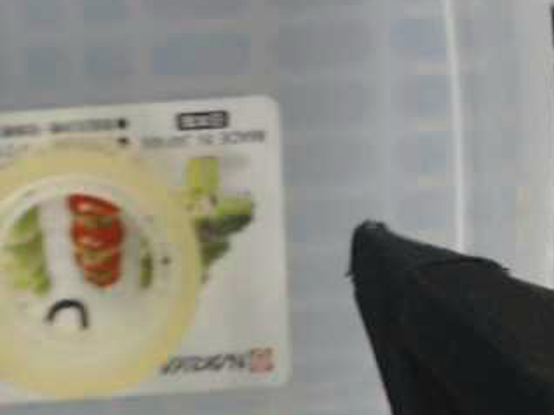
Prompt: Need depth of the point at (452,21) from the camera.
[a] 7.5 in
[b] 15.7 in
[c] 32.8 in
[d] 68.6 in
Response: a

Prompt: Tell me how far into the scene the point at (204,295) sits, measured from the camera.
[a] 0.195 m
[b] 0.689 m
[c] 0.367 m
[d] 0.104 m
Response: a

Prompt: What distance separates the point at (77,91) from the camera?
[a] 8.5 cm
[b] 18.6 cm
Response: b

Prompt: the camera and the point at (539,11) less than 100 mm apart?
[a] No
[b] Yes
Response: a

